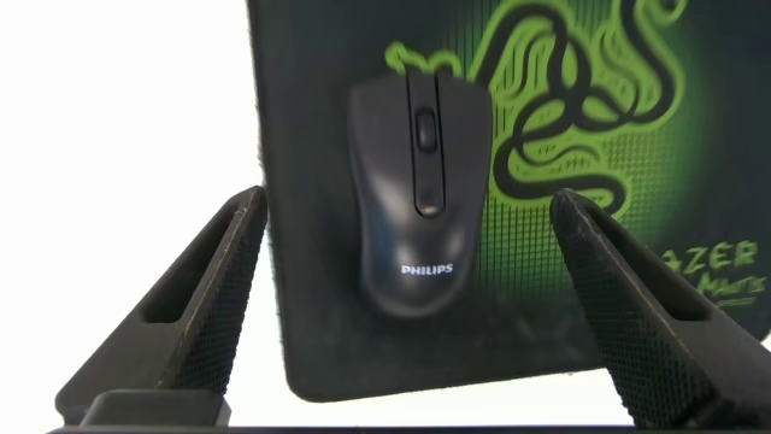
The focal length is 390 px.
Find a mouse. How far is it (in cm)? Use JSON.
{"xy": [418, 112], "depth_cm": 14.7}
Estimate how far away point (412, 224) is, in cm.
14.8
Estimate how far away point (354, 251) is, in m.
0.18
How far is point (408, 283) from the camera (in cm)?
15.8
